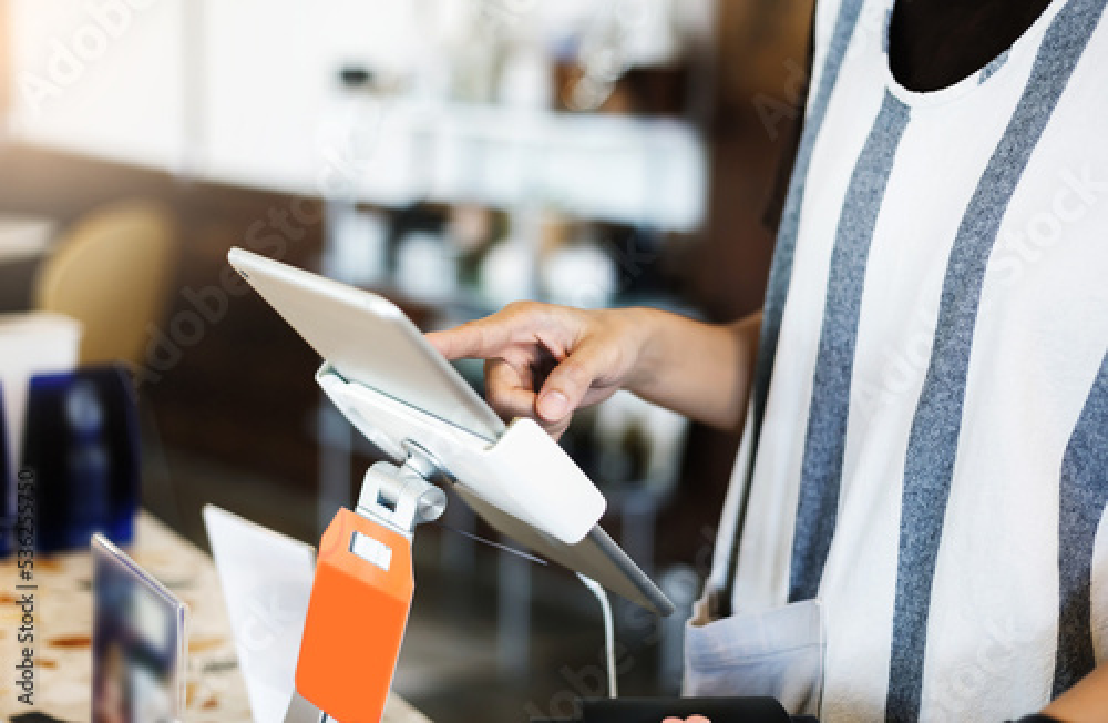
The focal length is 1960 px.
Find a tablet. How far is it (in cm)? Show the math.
Position in the image: (446, 422)
Endpoints: (233, 249), (668, 613)
Size in pixels = sqrt((668 - 233)**2 + (613 - 249)**2) = 567 px
Actual size ~ 23.9 cm
Depth = focal length * actual size / size in pixels = 1960 * 23.9 / 567 = 82.6 cm
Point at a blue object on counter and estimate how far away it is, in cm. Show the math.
Position in the image: (83, 455)
Endpoints: (83, 369), (83, 546)
Size in pixels = 546 - 369 = 177 px
Actual size ~ 12.1 cm
Depth = focal length * actual size / size in pixels = 1960 * 12.1 / 177 = 134.0 cm
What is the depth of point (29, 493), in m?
1.320
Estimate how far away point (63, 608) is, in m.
1.253
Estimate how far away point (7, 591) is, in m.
1.266
